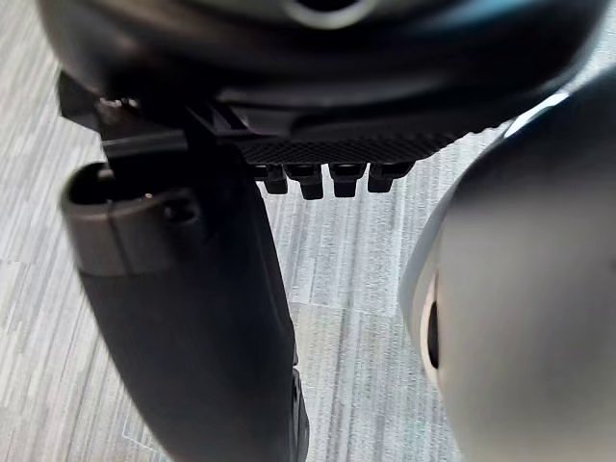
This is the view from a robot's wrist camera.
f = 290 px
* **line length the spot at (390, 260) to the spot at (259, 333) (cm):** 58
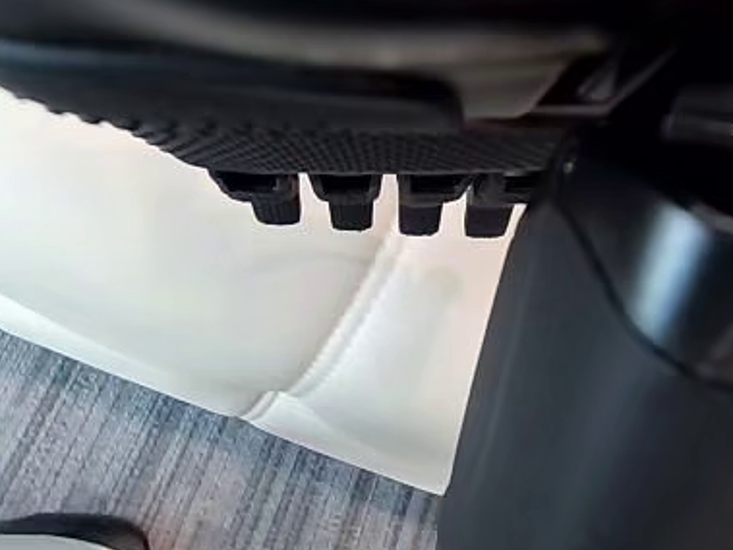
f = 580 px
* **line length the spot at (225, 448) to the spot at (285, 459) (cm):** 6
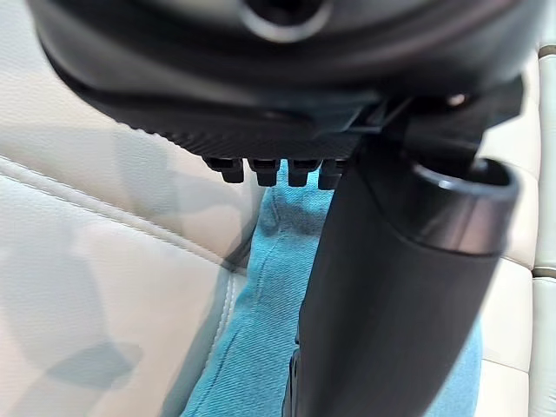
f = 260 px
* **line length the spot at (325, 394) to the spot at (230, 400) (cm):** 14
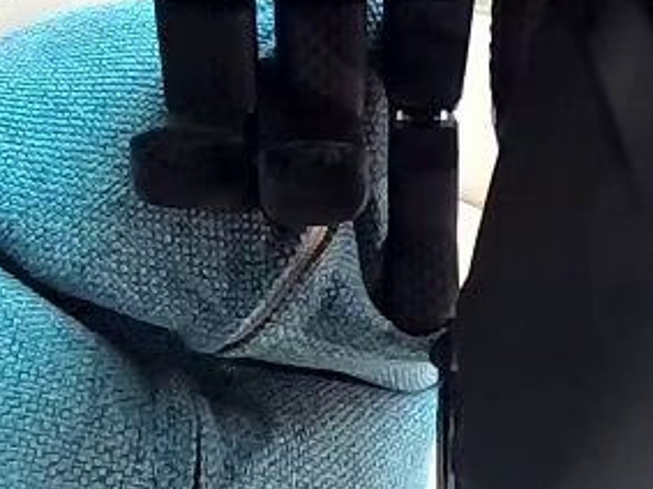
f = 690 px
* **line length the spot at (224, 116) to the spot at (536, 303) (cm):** 6
